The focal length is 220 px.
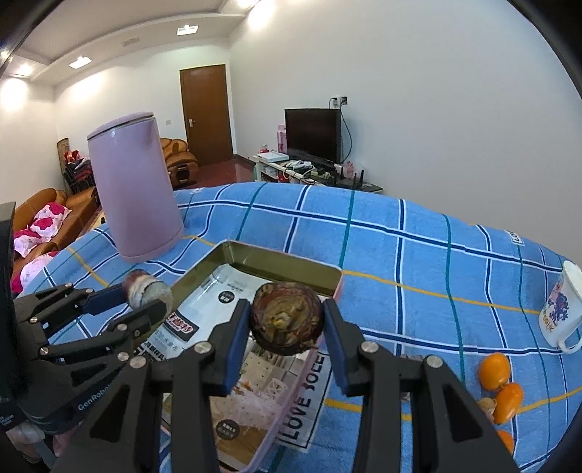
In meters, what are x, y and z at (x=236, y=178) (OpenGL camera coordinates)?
(-0.736, 1.074, -3.225)

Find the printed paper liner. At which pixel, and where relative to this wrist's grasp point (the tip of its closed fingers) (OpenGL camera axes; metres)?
(215, 309), offset (-0.078, -0.030, -0.102)

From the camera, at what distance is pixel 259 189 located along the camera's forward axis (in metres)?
0.372

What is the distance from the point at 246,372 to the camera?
0.174m

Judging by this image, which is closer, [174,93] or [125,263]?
[125,263]

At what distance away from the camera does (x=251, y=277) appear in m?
0.272

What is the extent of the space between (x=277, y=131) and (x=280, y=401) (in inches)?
111.56

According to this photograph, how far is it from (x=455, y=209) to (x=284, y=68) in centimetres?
221.9

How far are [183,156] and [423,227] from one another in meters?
3.599

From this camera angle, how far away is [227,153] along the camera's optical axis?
4146 millimetres

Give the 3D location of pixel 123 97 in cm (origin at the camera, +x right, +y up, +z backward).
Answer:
(-283.6, 267.1, -245.3)

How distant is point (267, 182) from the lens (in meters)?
0.387

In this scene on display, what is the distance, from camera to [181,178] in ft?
9.873

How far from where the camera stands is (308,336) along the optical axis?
0.326ft

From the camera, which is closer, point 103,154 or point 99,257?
point 103,154

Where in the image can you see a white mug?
(560, 313)

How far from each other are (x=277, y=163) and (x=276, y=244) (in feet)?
6.437

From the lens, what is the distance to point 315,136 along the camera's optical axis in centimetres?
171.9

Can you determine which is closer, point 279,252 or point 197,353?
point 197,353
